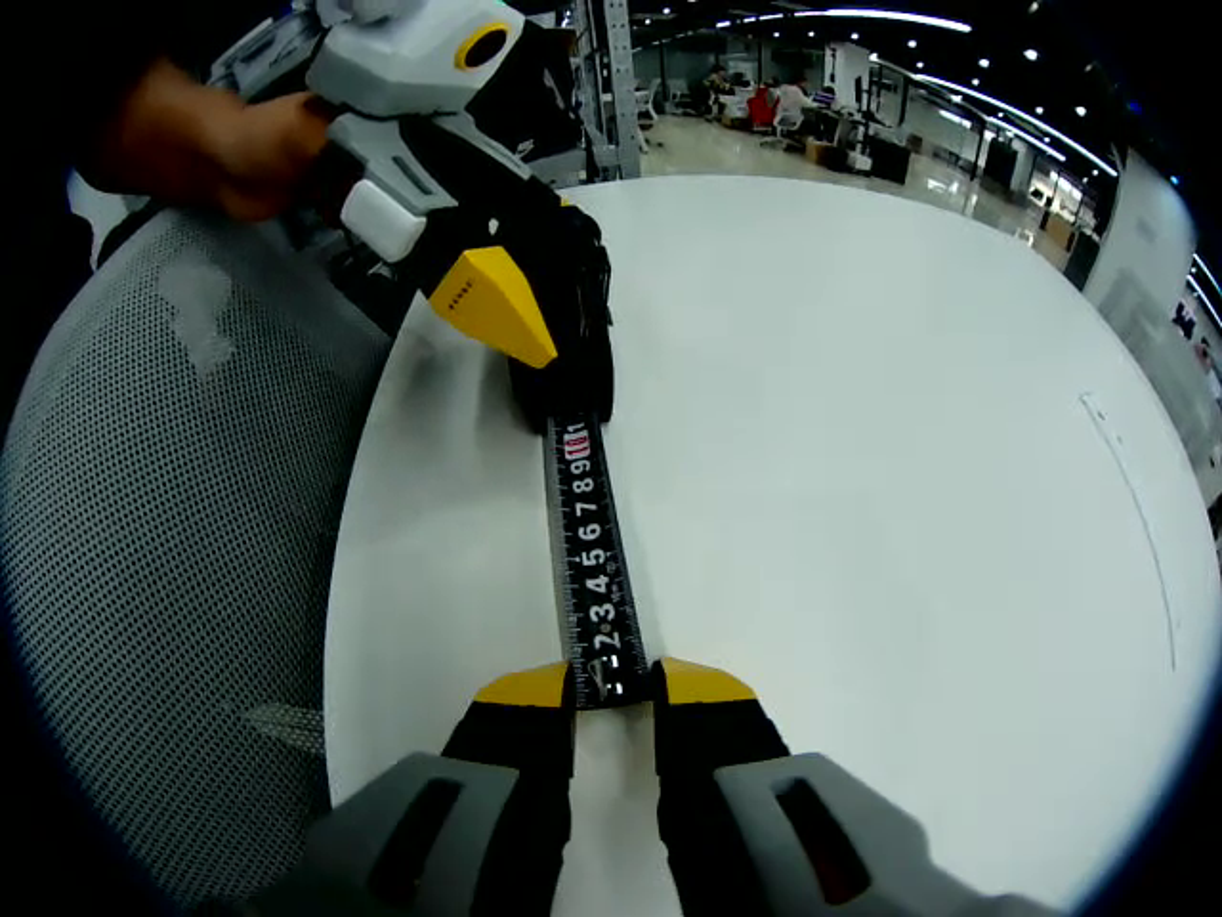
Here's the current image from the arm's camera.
Do you know how wide the black tape measure is (millimetres)?
Answer:
23 mm
What's the depth of the black tape measure in this frame (millimetres)?
Answer:
117 mm
